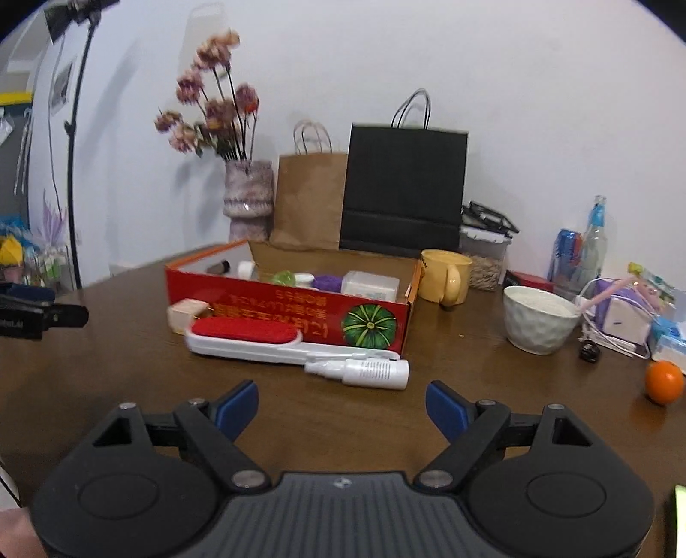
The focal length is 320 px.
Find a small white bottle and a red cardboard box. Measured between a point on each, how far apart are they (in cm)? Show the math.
Small white bottle: at (365, 372), depth: about 28.9 cm
Red cardboard box: at (300, 311), depth: about 35.1 cm
Offset across the image: about 8.7 cm
Depth offset = 35.1 - 28.9 = 6.2 cm
Total distance = sqrt(offset across the image^2 + depth offset^2) = sqrt(8.7^2 + 6.2^2) = 10.7 cm
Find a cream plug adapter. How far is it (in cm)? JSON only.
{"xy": [185, 316], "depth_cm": 35.2}
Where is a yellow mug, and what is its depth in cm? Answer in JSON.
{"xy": [446, 277], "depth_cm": 50.8}
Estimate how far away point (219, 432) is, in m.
0.074
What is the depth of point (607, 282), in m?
0.450
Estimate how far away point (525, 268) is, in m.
0.678
